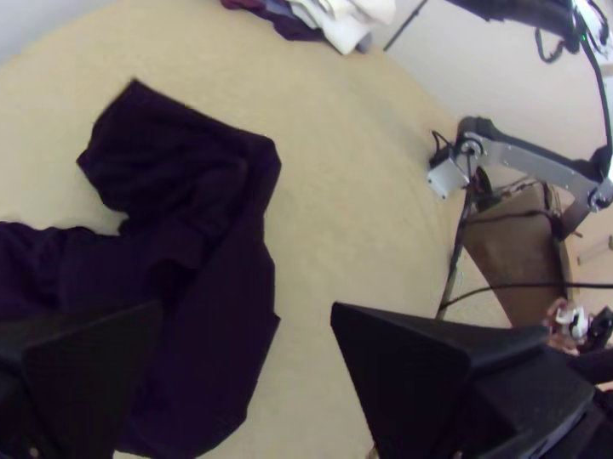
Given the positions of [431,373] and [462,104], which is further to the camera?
[462,104]

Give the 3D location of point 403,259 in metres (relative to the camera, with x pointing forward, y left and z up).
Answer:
(0.396, -0.137, -0.041)

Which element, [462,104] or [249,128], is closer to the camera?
[249,128]

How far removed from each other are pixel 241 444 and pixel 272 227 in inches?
9.30

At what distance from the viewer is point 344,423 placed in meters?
0.285

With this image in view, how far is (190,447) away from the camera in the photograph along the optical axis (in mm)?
179

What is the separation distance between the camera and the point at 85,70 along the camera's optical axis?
275mm

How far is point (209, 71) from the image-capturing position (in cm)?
35.8

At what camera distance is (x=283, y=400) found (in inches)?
10.43

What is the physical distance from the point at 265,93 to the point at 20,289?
0.382 m

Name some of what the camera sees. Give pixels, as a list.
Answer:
- cloth (190, 229)

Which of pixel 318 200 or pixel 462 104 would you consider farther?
pixel 462 104

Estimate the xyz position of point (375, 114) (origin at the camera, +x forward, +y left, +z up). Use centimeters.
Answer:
(48.1, -12.7, 19.9)

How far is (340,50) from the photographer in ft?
1.636

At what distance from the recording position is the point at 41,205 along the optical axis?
0.210 meters

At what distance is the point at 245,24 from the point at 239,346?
1.701 feet

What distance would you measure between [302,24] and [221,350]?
21.90 inches

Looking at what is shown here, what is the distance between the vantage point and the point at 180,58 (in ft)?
1.138
